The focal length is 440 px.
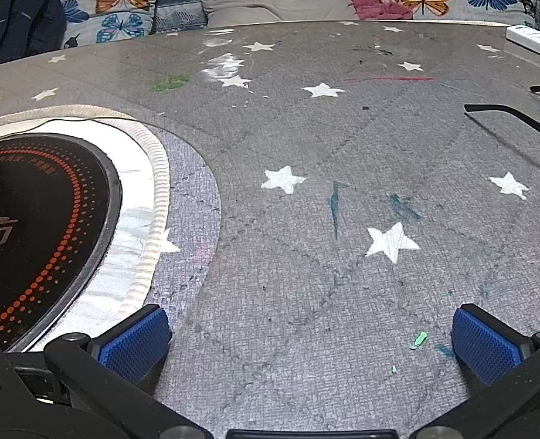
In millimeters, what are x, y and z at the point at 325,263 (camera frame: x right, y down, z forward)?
(22, 18, 178)

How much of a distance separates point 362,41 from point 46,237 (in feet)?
1.139

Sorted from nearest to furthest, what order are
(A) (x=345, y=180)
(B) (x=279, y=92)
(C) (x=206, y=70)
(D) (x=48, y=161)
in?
(A) (x=345, y=180), (D) (x=48, y=161), (B) (x=279, y=92), (C) (x=206, y=70)

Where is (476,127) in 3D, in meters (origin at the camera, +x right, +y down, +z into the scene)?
(0.137, -0.061, 0.265)

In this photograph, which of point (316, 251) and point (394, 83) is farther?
point (394, 83)

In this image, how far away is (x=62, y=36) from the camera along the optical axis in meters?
1.371

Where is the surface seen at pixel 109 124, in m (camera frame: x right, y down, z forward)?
(-0.114, -0.066, 0.291)

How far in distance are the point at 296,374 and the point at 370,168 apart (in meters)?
0.128

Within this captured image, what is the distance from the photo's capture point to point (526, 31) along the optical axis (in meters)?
0.426

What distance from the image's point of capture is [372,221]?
0.647 ft

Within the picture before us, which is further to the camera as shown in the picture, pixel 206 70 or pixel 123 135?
pixel 206 70

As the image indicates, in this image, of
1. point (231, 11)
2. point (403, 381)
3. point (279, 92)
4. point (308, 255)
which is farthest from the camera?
point (231, 11)

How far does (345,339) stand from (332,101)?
0.195 metres

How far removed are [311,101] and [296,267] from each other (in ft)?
0.522

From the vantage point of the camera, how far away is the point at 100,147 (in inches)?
10.57

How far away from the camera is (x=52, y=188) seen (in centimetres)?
23.9

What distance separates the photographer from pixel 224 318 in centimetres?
16.0

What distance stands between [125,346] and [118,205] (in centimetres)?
12.9

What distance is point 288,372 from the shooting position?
140 millimetres

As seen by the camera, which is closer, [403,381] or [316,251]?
[403,381]

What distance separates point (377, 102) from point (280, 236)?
154mm

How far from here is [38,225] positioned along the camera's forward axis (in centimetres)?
21.3

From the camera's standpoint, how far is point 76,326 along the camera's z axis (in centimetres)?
16.1
